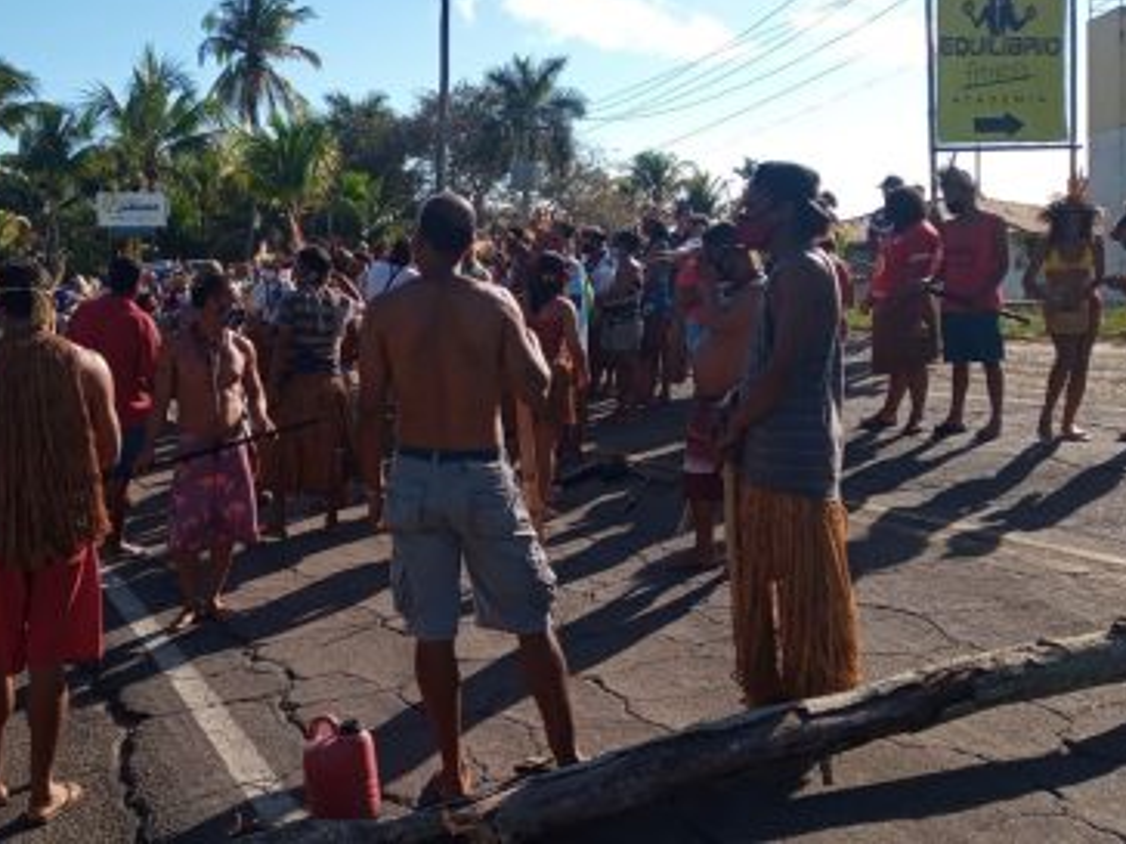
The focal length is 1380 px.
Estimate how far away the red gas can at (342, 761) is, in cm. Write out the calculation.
Opposite edges: (332, 716), (332, 819)
True span ≈ 30.5 cm
Apparent span = 819 - 716 = 103 px
Distance = focal length × true span / apparent span = 1380 × 30.5 / 103 = 408.6 cm
